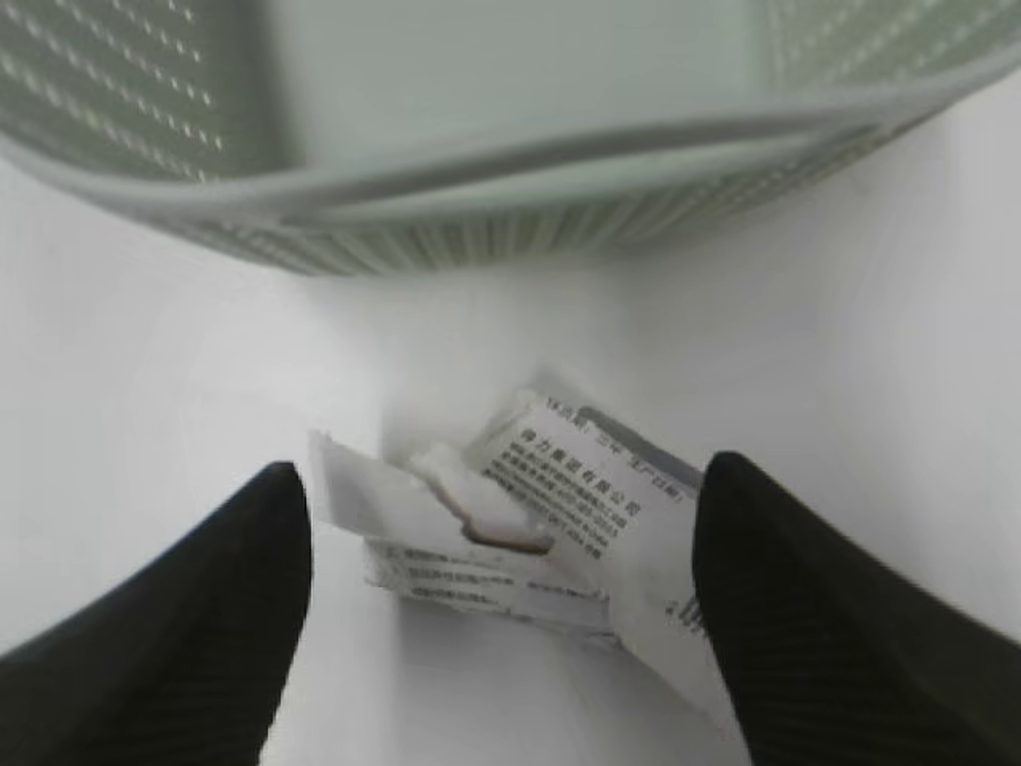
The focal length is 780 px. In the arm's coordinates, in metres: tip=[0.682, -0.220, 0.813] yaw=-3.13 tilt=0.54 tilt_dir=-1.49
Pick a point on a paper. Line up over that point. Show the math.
Paper: at (541, 521)
Spot straight below the gripper: (510, 501)
Error right in the image ≈ 0.006 m
Error up in the image ≈ -0.005 m
Image right, in the arm's axes = (cos(yaw), sin(yaw)) = (cos(-3.13), sin(-3.13)) = (-1.000, -0.012)
Image up, in the arm's axes = (-sin(yaw), cos(yaw)) = (0.012, -1.000)
Move = error right · image right + error up · image up = 0.006 · (-1.000, -0.012) + (-0.005) · (0.012, -1.000) = (-0.006, 0.005) m
New position = tip + move = (0.682, -0.220) + (-0.006, 0.005) = (0.676, -0.215) m
Length of the move = √((-0.006)² + 0.005²) = 0.008 m
Already lined up (within 0.02 m)? 0.008 < 0.02, so yes
